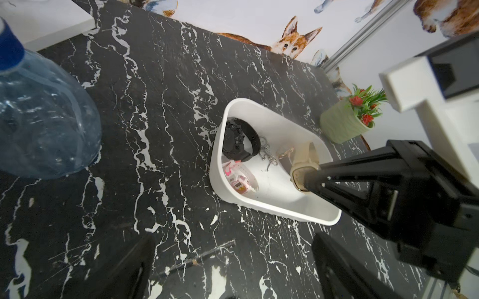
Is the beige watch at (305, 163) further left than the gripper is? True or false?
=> False
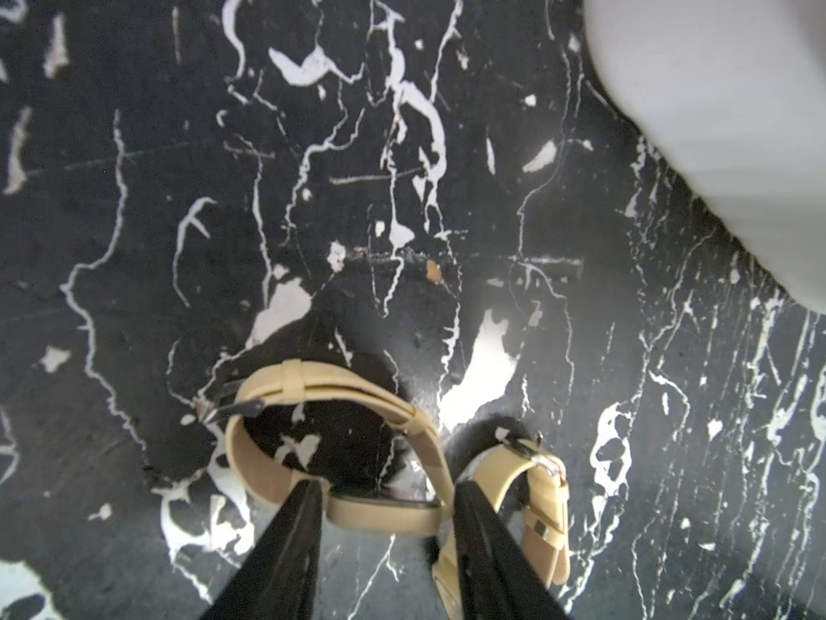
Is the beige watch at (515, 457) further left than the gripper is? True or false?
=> False
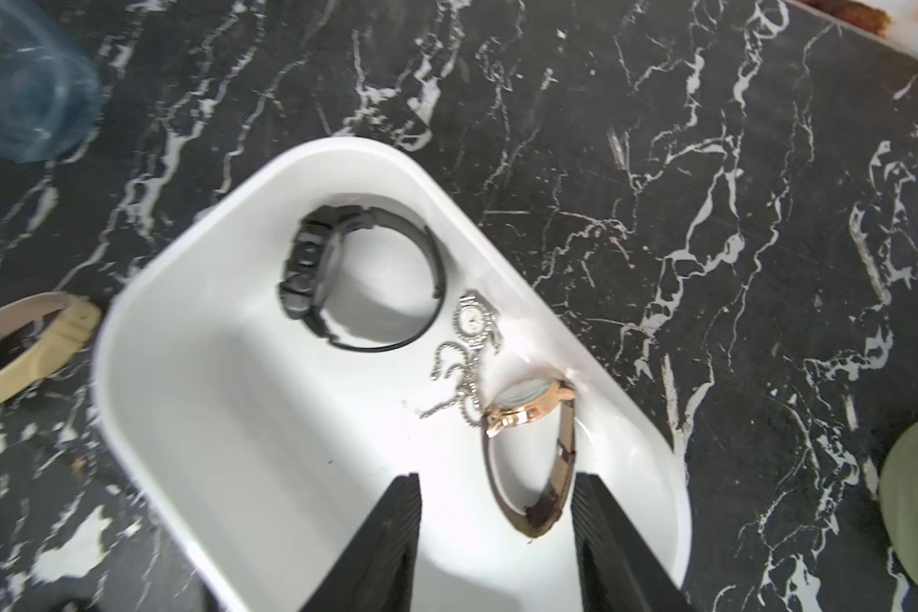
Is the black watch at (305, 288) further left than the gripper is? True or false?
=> True
